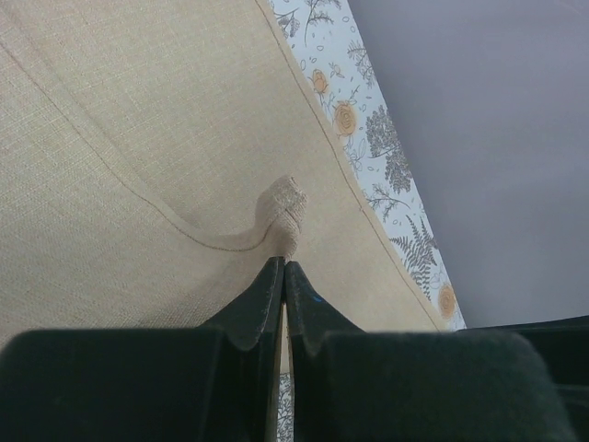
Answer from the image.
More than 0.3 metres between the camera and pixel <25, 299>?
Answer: no
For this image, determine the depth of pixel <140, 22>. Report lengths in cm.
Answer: about 19.4 centimetres
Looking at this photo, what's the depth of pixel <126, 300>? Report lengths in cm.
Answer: about 17.6 centimetres
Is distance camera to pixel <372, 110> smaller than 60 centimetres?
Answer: yes
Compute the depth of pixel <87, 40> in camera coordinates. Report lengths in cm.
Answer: about 17.5 centimetres
